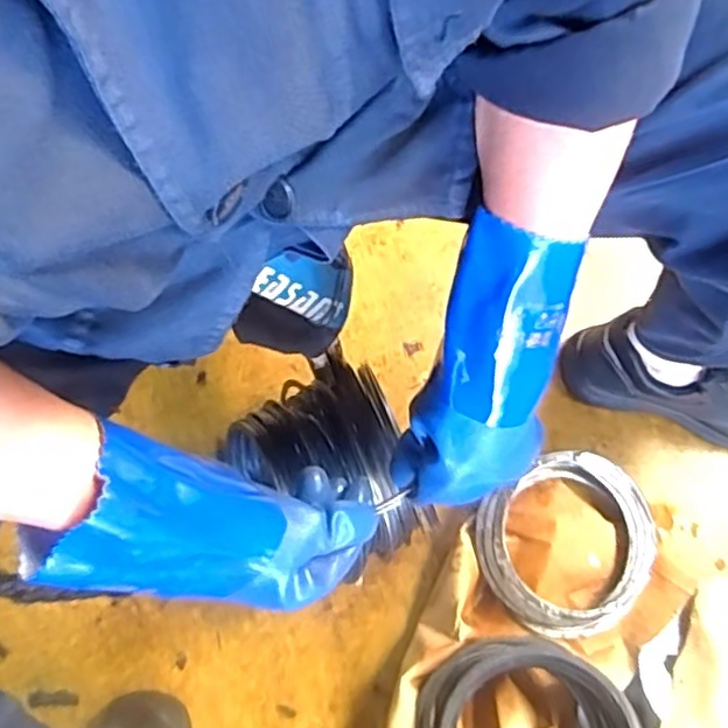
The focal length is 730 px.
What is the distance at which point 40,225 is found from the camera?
19.5cm

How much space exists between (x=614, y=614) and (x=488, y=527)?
156 mm

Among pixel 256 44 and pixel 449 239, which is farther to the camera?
pixel 449 239

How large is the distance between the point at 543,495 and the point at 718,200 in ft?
1.321

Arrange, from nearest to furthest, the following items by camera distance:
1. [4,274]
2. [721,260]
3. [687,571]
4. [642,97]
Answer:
[4,274], [642,97], [721,260], [687,571]

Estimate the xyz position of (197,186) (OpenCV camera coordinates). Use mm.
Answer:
(-50, -53, 223)

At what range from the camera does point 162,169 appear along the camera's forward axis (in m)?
0.216

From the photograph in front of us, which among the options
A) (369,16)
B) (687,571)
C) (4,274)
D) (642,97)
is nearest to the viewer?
(4,274)

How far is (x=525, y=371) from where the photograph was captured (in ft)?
1.449

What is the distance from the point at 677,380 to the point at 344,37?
1.848ft

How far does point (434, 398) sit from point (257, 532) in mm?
139

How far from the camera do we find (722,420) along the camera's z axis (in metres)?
0.731

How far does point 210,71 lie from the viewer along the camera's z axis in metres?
0.204

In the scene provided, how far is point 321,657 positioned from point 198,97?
62.4cm

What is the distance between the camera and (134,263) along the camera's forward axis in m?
0.242

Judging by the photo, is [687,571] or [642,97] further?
[687,571]

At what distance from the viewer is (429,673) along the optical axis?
2.167 ft

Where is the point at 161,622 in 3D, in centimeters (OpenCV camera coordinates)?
(-20.1, 25.8, 71.9)

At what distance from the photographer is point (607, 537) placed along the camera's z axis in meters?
0.737

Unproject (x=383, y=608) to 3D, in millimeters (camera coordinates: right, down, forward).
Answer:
(20, 248, 729)

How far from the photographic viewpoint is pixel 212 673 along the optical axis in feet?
2.335

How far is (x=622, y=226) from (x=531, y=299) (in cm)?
10.1
